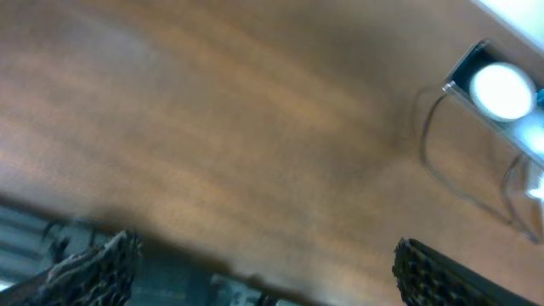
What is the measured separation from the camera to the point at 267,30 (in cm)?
42.2

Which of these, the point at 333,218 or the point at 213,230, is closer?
the point at 213,230

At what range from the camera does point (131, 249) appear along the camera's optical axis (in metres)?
0.09

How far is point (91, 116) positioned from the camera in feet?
1.03

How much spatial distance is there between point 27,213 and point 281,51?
371 millimetres

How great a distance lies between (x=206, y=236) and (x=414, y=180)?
353mm

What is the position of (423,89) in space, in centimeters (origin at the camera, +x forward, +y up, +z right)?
(52.3, 12.2, 28.8)

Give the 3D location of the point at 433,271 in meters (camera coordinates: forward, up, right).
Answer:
(0.078, -0.034, 0.046)

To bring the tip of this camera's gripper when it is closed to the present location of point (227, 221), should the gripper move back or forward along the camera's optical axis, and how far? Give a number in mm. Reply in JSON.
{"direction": "forward", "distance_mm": 249}

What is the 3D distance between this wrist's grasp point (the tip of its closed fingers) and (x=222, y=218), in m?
0.26

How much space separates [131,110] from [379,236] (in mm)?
388

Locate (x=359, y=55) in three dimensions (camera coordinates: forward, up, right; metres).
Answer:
(0.480, 0.171, 0.151)

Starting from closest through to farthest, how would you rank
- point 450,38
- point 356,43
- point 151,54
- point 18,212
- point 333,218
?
point 18,212 < point 151,54 < point 333,218 < point 356,43 < point 450,38

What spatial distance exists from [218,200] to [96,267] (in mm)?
274

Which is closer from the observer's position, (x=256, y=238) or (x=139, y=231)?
(x=139, y=231)

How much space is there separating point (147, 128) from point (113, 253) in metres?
0.28

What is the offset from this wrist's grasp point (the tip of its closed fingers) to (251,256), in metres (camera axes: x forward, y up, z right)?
(0.251, -0.095, -0.026)

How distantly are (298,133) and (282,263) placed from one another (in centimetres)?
18.1

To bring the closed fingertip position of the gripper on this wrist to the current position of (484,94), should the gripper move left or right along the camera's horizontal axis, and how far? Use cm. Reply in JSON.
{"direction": "right", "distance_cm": 19.8}

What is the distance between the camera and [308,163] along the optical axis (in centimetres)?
40.1

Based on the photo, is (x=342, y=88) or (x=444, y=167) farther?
(x=444, y=167)

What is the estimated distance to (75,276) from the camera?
2.61 inches

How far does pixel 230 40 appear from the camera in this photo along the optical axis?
39.6 cm

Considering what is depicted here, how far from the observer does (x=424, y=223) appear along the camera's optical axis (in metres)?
0.46

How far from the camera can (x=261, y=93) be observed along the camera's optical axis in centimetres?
39.7

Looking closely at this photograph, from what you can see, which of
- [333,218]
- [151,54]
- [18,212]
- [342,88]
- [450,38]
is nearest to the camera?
[18,212]

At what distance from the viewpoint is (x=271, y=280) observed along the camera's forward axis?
34.9 centimetres
